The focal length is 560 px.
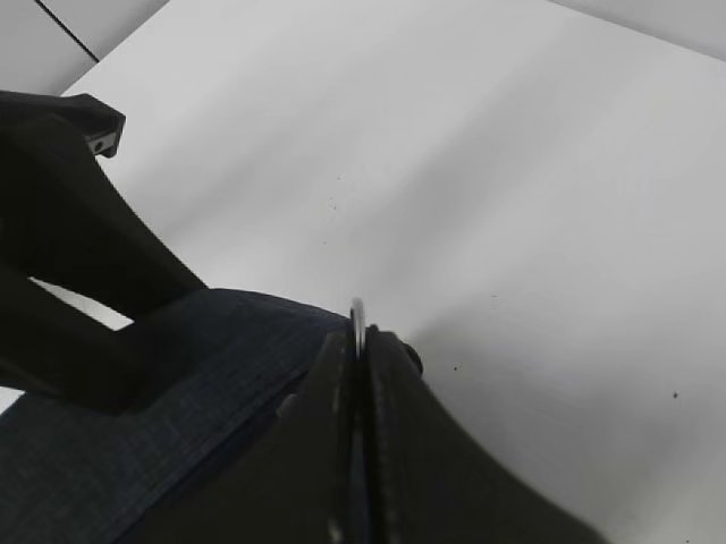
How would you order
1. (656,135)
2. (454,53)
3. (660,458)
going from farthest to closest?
1. (454,53)
2. (656,135)
3. (660,458)

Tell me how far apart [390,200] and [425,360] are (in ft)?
0.406

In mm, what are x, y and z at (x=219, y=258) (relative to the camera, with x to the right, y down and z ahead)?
(-113, 6, 430)

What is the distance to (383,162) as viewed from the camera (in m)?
0.414

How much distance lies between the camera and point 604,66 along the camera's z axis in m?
0.379

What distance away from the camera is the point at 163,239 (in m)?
0.467

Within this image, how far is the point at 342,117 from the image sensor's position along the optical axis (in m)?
0.457

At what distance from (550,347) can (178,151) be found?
38.1 centimetres

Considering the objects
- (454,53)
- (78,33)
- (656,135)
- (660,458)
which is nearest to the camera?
(660,458)

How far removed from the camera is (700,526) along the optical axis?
239mm

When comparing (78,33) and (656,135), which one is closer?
(656,135)

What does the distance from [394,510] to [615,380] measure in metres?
0.253

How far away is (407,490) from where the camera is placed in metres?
0.065

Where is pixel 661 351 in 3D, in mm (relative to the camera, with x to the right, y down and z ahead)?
(147, 50, 278)

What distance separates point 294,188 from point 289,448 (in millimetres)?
373

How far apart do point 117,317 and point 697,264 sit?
0.399 metres

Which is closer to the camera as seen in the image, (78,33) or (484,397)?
(484,397)

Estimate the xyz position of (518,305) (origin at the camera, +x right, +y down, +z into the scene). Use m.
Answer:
(0.087, 0.031, 0.318)

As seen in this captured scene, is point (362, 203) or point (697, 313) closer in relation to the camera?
point (697, 313)

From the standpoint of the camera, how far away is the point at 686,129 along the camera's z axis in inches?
13.09

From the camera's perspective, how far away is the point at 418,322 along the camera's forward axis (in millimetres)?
337

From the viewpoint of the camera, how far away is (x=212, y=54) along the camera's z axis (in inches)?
22.91
